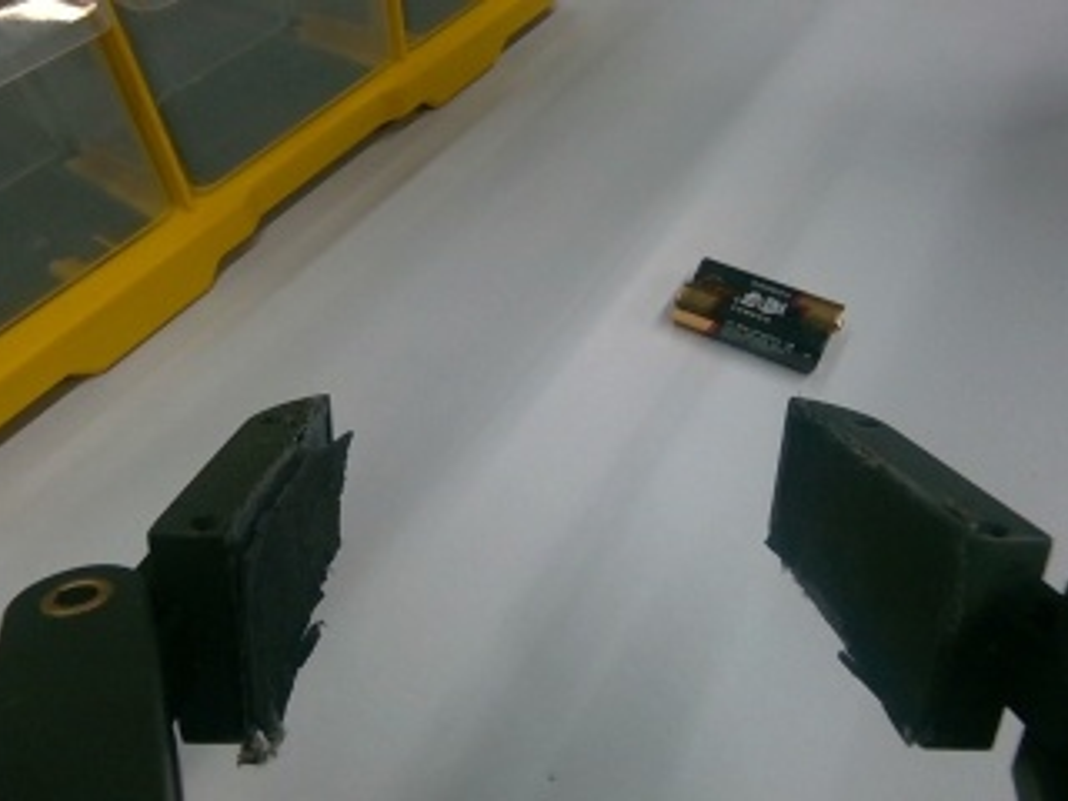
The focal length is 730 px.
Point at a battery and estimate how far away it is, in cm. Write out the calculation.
Pixel: (735, 308)
Opposite edges: (681, 289), (826, 339)
Span in pixels = √((826 - 681)² + (339 - 289)²) = 153 px
Physical span ≈ 4.9 cm
Distance from the camera = focal length × physical span / span in pixels = 730 × 4.9 / 153 = 23.4 cm
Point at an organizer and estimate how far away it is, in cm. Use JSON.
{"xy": [48, 148], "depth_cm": 20.8}
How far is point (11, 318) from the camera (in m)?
0.223
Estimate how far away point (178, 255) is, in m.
0.249
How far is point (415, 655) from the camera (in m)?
0.187
